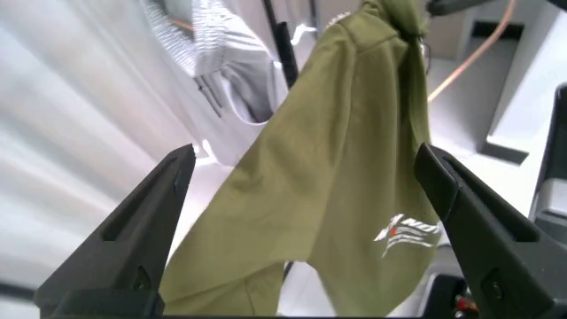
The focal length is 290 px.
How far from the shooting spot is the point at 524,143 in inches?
41.27

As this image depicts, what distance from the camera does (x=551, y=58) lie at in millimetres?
796

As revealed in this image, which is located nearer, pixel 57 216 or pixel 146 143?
pixel 57 216

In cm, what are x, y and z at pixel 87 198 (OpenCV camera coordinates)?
(-77.1, 14.7, 113.2)

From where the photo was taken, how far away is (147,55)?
3.680ft

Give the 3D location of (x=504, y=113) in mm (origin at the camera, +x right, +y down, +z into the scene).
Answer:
(791, -171, 1012)

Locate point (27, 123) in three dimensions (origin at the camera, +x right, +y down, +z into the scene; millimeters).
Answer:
(-794, -120, 886)

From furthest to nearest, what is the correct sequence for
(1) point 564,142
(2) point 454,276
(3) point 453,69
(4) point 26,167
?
(3) point 453,69, (4) point 26,167, (2) point 454,276, (1) point 564,142

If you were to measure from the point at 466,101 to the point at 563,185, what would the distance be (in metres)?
1.131

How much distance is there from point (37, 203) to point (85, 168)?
183 mm

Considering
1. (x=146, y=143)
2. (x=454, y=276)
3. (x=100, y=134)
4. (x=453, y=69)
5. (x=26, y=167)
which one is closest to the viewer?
(x=454, y=276)

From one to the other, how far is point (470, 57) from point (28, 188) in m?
2.029

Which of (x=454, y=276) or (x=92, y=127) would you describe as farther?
(x=92, y=127)

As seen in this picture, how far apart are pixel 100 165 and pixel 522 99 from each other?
5.015 ft

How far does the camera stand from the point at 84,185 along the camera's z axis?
1.101 meters

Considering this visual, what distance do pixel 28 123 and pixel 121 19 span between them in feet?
1.499

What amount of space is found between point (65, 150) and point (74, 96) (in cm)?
19.5

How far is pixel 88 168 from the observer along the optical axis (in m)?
1.093

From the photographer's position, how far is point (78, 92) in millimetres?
974

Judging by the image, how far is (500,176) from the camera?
3.679 ft

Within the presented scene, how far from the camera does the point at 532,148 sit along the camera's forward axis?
1.050 meters

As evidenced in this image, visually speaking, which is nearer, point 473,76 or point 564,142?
point 564,142

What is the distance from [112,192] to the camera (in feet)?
3.977
